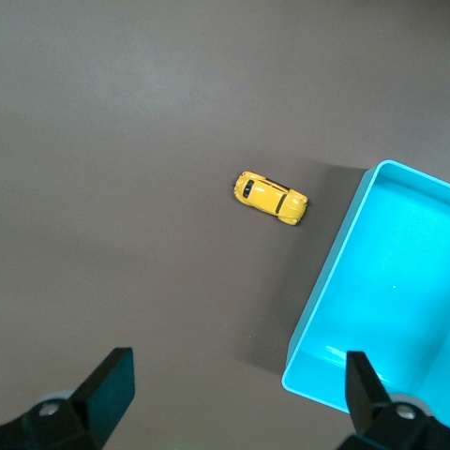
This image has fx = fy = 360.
- hand lined up w/ the yellow beetle car located at (259, 192) to within 30 mm? Answer yes or no.
- No
- Moving forward 770 mm along where it's aimed, does the hand stay short of the yellow beetle car located at (259, 192)? Answer yes or no.
- No
